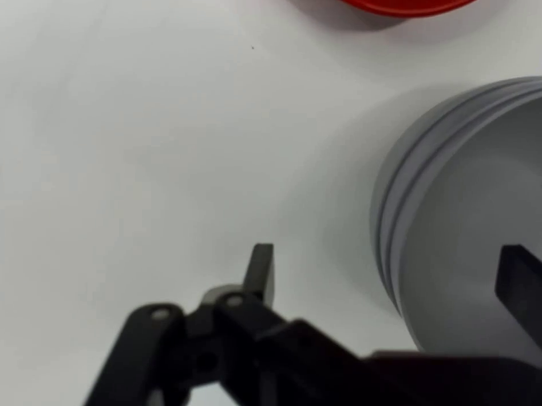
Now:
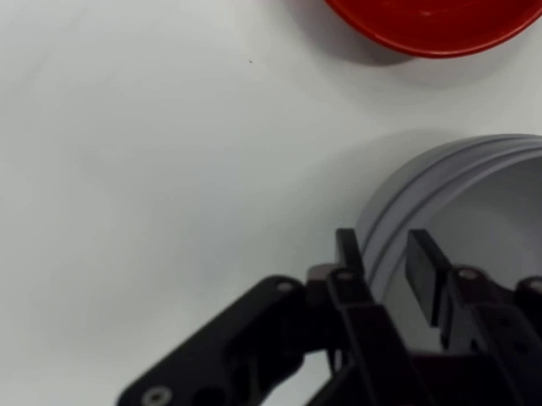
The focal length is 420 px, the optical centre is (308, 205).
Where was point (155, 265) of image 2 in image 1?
[193, 247]
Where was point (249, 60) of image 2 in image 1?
[250, 45]
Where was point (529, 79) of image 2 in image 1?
[528, 21]
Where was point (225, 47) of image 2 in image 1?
[225, 36]
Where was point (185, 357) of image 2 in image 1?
on the gripper
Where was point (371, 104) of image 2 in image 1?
[372, 70]
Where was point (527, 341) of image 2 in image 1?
on the gripper
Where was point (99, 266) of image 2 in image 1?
[143, 254]
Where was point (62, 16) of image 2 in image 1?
[74, 31]
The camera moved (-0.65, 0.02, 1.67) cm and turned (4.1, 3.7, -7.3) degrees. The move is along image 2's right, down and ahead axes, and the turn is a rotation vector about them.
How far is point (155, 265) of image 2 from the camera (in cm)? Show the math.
Same point in image 1: (193, 247)
Lens distortion: small
Corrected for the turn = (193, 247) rotated by (-4.1, -3.7, 7.3) degrees = (156, 262)
Disparity in y = 262 - 265 = -3 px, too small to triangulate
Depth ~ 27.7 cm
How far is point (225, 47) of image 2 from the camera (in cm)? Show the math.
Same point in image 1: (225, 36)
Lens distortion: small
Corrected for the turn = (225, 36) rotated by (-4.1, -3.7, 7.3) degrees = (219, 57)
Disparity in y = 57 - 47 = 10 px
Pixels from centre = 57 - 205 = -148 px
Depth = (focal length * move down - pixels from centre * move ahead) / disparity = (420 * 0.02 - (-148) * 1.67) / 10 = (8.4 - (-247.16)) / 10 = 255.56 / 10 = 25.6 cm
